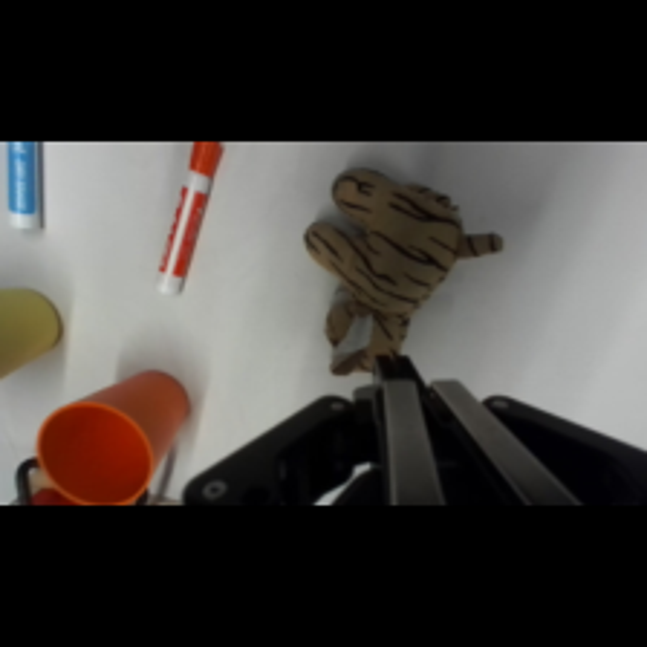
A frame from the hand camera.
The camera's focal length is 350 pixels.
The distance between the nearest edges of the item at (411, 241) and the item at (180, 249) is 81 millimetres.
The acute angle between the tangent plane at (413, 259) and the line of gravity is 82 deg.
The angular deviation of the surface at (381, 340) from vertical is 67 deg.
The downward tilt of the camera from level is 77 deg.
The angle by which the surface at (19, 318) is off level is 84 deg.
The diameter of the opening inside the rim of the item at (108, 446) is 74 millimetres.
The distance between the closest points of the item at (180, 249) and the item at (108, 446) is 68 millimetres.
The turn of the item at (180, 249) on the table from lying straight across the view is 69 deg.
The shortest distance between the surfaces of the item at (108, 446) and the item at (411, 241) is 129 millimetres.
